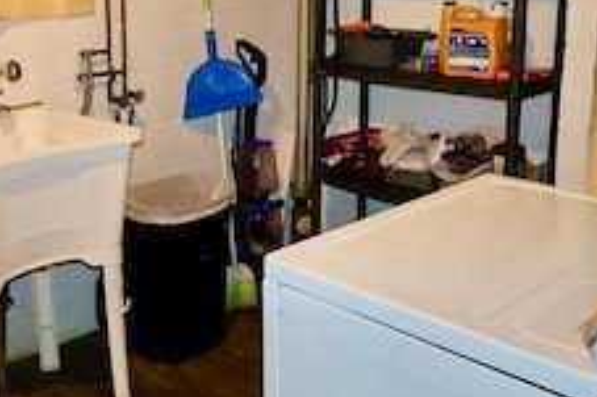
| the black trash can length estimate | 1.9 ft |
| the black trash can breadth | 1.0 ft |
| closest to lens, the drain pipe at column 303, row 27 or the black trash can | The black trash can |
